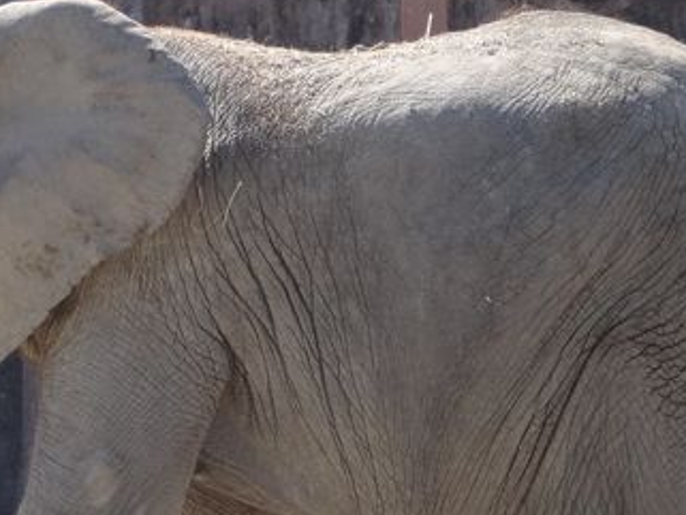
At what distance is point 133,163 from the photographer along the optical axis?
398 inches

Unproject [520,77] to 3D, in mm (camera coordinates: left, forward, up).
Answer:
(-373, 9743, 378)

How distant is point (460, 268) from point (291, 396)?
0.70 meters

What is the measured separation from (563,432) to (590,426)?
9 cm

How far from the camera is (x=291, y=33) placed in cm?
2316

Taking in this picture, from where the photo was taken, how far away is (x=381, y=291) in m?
9.86

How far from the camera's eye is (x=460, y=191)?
9.64 m

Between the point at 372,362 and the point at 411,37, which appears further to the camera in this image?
the point at 411,37

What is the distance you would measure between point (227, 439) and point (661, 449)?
4.14ft

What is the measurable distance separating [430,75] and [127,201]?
72 cm

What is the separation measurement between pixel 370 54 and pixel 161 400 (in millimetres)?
1063

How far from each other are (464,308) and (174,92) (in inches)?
37.4

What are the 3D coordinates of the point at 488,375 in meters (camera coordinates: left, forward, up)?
(-0.30, 9.69, -0.25)

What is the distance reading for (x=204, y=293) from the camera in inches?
396

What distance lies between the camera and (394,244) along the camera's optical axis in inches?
385

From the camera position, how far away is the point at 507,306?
31.5 feet

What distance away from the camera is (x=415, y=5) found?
18042mm

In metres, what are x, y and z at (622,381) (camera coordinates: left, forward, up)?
(-0.57, 9.45, -0.25)

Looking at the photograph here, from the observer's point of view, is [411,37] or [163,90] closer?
[163,90]

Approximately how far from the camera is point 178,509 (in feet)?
32.0

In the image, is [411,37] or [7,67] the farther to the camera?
[411,37]
